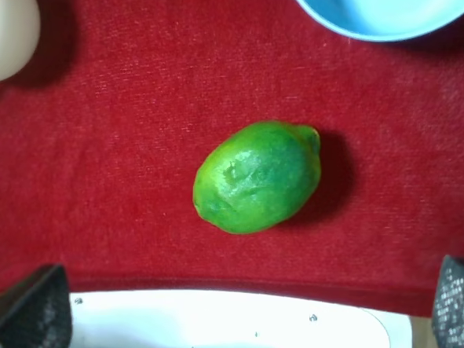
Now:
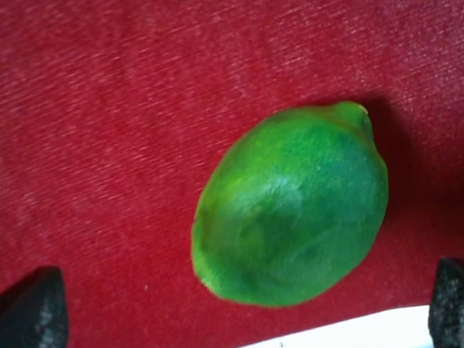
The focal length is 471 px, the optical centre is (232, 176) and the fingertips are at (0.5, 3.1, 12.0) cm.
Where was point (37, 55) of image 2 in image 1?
[148, 52]
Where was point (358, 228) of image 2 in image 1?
[284, 191]
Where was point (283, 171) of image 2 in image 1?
[251, 146]
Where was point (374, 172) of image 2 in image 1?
[303, 164]
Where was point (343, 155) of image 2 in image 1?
[286, 148]
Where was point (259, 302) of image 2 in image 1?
[220, 223]
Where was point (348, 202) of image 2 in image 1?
[282, 174]
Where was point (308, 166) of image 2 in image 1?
[266, 147]
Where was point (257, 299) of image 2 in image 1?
[219, 220]
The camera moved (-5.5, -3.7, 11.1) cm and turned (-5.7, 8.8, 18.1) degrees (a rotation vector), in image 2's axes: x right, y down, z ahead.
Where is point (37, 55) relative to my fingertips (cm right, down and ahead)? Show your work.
Same point in image 1: (148, 52)
Lens distortion: small
With the camera's turn undone = (148, 52) rotated by (5.7, -8.8, -18.1) degrees = (23, 41)
Disparity in x = 23 - 37 = -14 px
Pixels from centre = 23 - 232 = -209 px
Depth = (focal length * move right - pixels from centre * move ahead) / disparity = (471 * (-5.5) - (-209) * 11.1) / (-14) = (-2590.5 - (-2319.9)) / (-14) = -270.6 / (-14) = 19.3 cm
Right of the camera = (x - centre x) * depth / focal length = (37 - 232) * 19.3 / 471 = -8.0 cm
Down from the camera = (y - centre y) * depth / focal length = (55 - 176) * 19.3 / 471 = -5.0 cm
Offset = (right, down, depth) - fingertips = (-8.0, -5.0, 19.3) - (0.5, 3.1, 12.0) = (-8.5, -8.1, 7.3) cm
If I closed now, would that point be between the fingertips? no
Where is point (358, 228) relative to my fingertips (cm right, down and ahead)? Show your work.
Same point in image 1: (284, 191)
Lens distortion: small
With the camera's turn undone = (284, 191) rotated by (5.7, -8.8, -18.1) degrees = (207, 139)
Disparity in x = 207 - 358 = -151 px
Pixels from centre = 207 - 232 = -25 px
Depth = (focal length * move right - pixels from centre * move ahead) / disparity = (471 * (-5.5) - (-25) * 11.1) / (-151) = (-2590.5 - (-277.5)) / (-151) = -2313 / (-151) = 15.3 cm
Right of the camera = (x - centre x) * depth / focal length = (358 - 232) * 15.3 / 471 = 4.1 cm
Down from the camera = (y - centre y) * depth / focal length = (228 - 176) * 15.3 / 471 = 1.7 cm
Offset = (right, down, depth) - fingertips = (4.1, 1.7, 15.3) - (0.5, 3.1, 12.0) = (3.6, -1.4, 3.3) cm
If I closed now, would that point be between the fingertips? no
